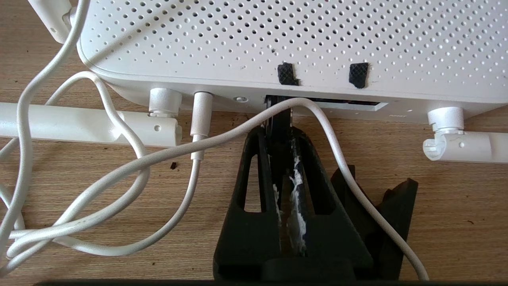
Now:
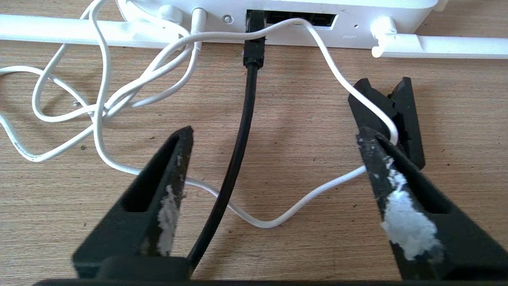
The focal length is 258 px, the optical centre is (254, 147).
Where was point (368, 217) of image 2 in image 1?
out of view
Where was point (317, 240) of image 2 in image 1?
out of view
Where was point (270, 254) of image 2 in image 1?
out of view
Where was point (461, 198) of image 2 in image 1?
out of view
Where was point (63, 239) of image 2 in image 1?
out of view
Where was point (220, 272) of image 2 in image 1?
out of view
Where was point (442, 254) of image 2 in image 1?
on the gripper
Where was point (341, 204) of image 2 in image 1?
out of view
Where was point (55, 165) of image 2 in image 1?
out of view
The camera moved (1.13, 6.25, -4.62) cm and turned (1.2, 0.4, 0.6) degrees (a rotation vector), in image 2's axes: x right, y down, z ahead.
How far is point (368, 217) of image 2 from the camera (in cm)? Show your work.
Same point in image 1: out of view, so can't triangulate
Estimated depth ≈ 14.9 cm
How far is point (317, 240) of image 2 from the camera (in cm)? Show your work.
Same point in image 1: out of view, so can't triangulate
Estimated depth ≈ 14.2 cm
